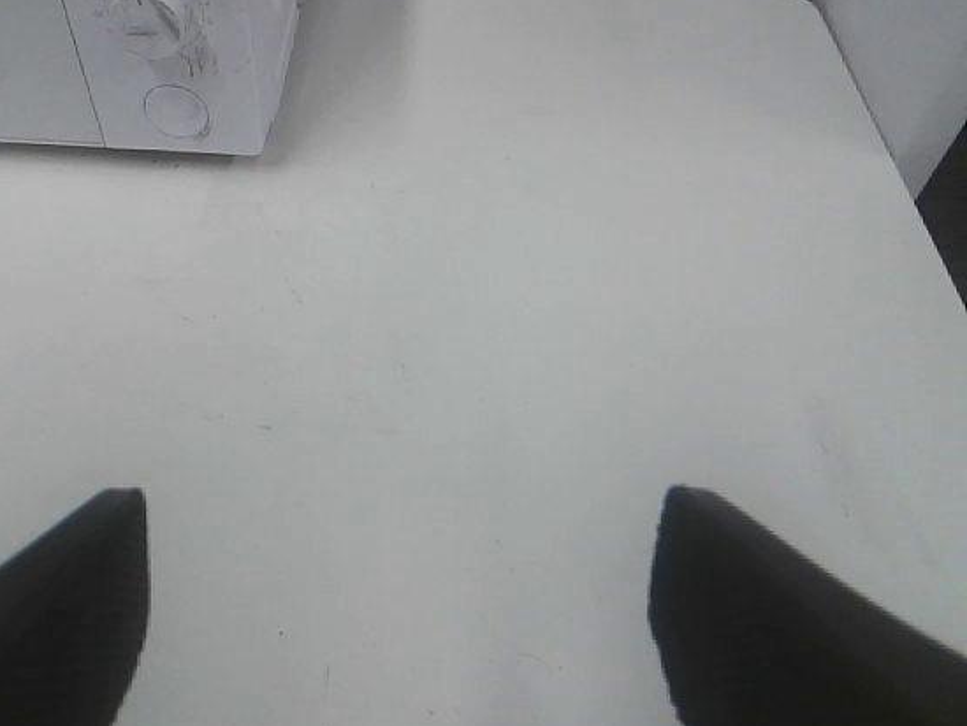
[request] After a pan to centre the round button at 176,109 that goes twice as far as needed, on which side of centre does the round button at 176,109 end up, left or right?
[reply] right
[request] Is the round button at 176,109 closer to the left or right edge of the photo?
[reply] left
